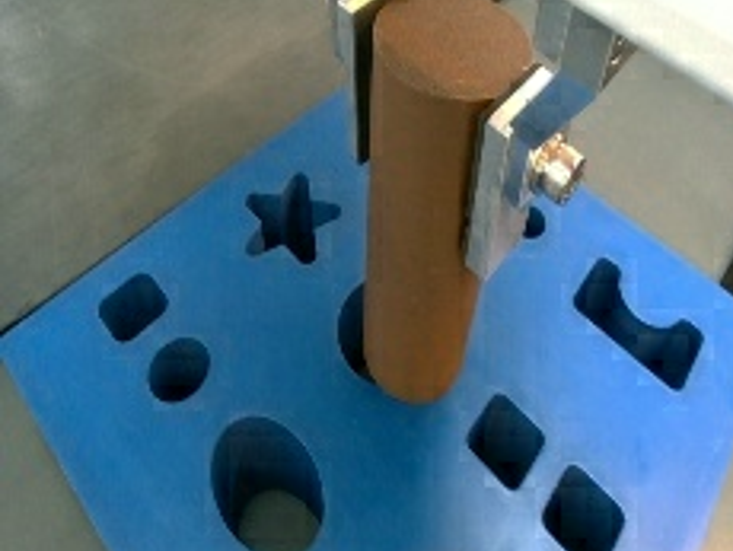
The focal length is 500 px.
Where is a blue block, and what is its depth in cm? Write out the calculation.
Location: (192, 348)
Edges: (39, 311), (699, 547)
Apparent size = √((699 − 39)² + (547 − 311)²) = 701 px
Real size ≈ 25.4 cm
Distance from the camera = focal length × real size ÷ apparent size = 500 × 25.4 ÷ 701 = 18.1 cm
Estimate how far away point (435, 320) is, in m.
0.16
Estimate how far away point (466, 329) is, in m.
0.17
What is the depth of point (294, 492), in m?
0.21
